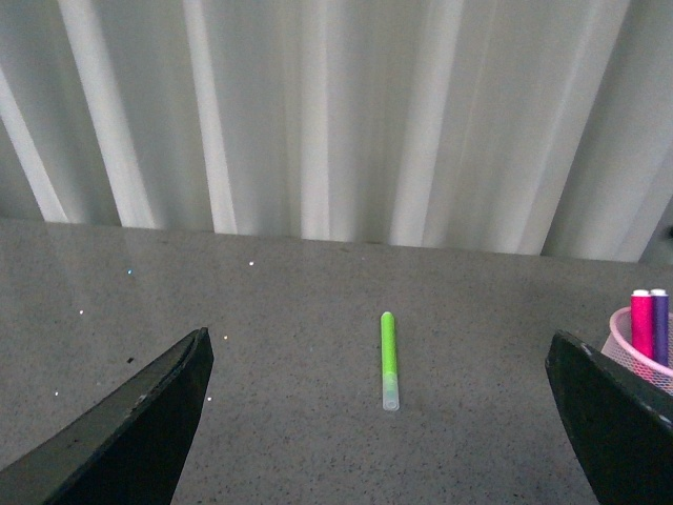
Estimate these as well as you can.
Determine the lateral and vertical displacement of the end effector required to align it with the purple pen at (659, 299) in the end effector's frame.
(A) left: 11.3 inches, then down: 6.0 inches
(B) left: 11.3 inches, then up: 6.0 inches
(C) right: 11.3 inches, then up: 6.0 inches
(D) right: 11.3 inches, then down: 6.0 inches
(D) right: 11.3 inches, then down: 6.0 inches
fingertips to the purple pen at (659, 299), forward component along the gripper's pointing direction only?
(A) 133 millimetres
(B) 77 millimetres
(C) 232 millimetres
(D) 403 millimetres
(C) 232 millimetres
